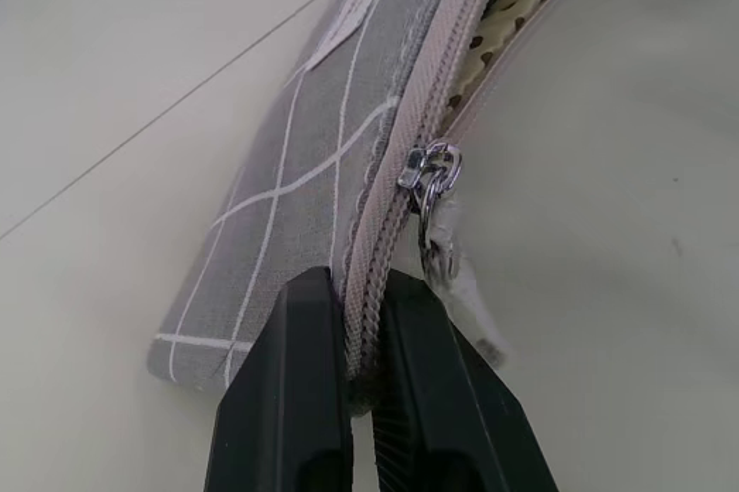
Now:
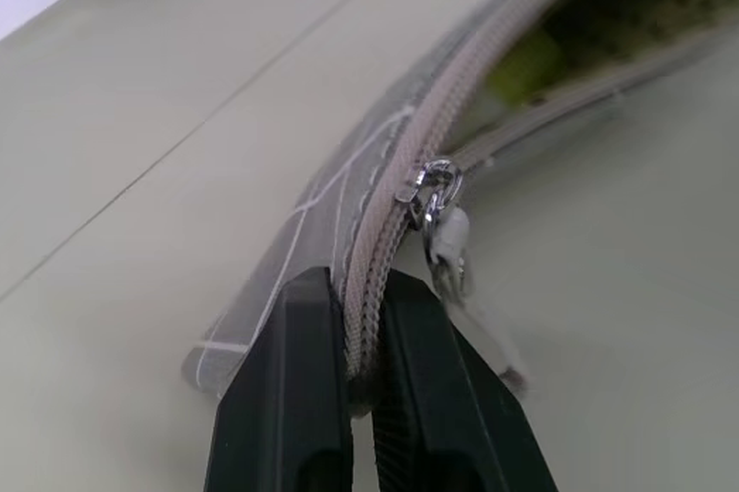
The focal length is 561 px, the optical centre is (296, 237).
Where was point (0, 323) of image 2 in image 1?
[149, 146]
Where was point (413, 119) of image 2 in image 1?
moved
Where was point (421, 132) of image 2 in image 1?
moved
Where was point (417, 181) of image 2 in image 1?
moved
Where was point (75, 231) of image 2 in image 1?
[220, 67]
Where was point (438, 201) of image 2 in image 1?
moved
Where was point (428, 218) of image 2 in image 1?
moved
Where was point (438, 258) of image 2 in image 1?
on the gripper
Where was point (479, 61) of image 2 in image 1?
moved
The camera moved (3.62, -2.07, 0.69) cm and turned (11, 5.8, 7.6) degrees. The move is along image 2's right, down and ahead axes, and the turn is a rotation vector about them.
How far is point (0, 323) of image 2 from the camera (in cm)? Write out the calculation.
Match in image 1: (149, 146)
Lens distortion: small
With the camera's turn undone = (149, 146) rotated by (-11, -5.8, -7.6) degrees = (84, 278)
Shift in x = 84 - 0 = 84 px
Pixels from centre = 84 - 296 = -212 px
Depth = (focal length * move right - pixels from centre * move ahead) / shift = (561 * 3.62 - (-212) * 0.69) / 84 = (2030.82 - (-146.28)) / 84 = 2177.1 / 84 = 25.9 cm
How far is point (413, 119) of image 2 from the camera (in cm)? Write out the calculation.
Match in image 1: it moved, so can't triangulate
Depth ~ 8.4 cm
